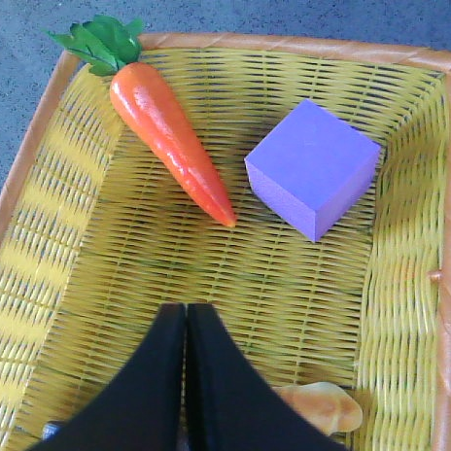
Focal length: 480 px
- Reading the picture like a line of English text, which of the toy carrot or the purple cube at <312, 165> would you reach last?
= the purple cube
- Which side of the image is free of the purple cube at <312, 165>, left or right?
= left
